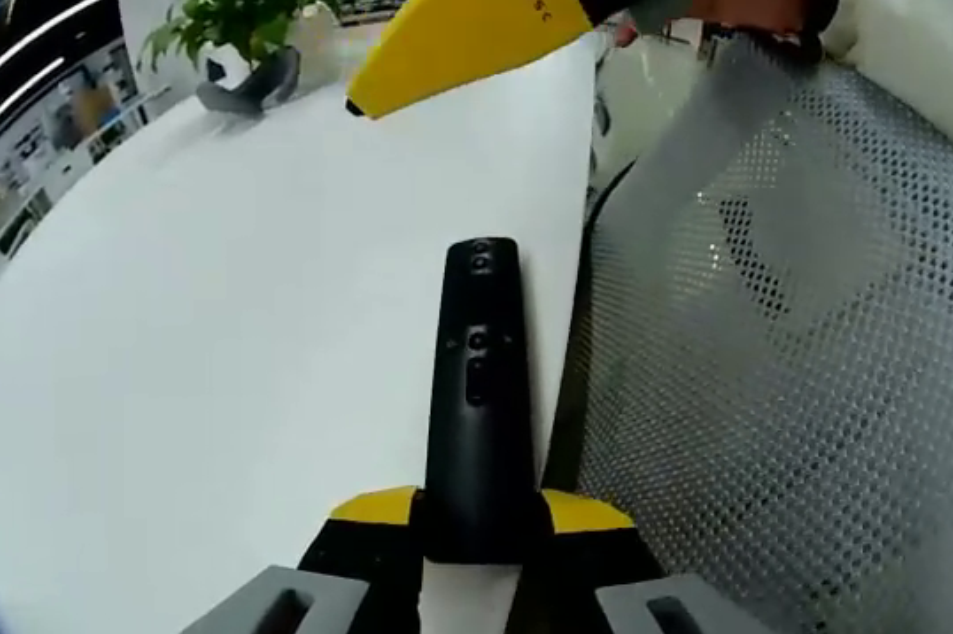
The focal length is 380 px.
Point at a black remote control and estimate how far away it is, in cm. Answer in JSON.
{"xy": [479, 502], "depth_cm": 10.5}
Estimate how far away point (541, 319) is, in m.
0.179
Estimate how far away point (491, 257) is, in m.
0.167
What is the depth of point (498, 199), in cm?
24.8
